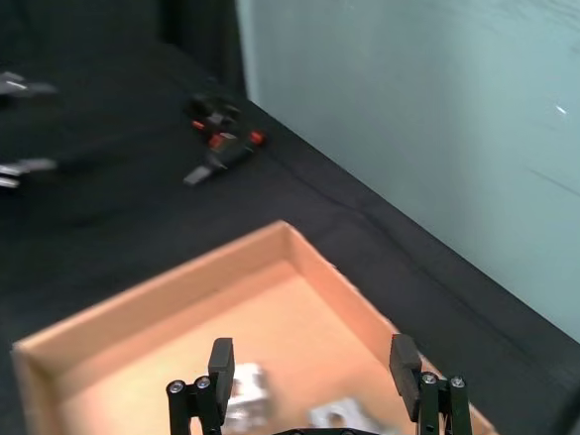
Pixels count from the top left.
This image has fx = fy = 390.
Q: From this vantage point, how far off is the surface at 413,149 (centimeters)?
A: Close to 70.8 centimeters.
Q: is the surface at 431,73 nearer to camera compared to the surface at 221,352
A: No.
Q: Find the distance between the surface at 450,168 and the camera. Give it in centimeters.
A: 65.8 centimeters or so.
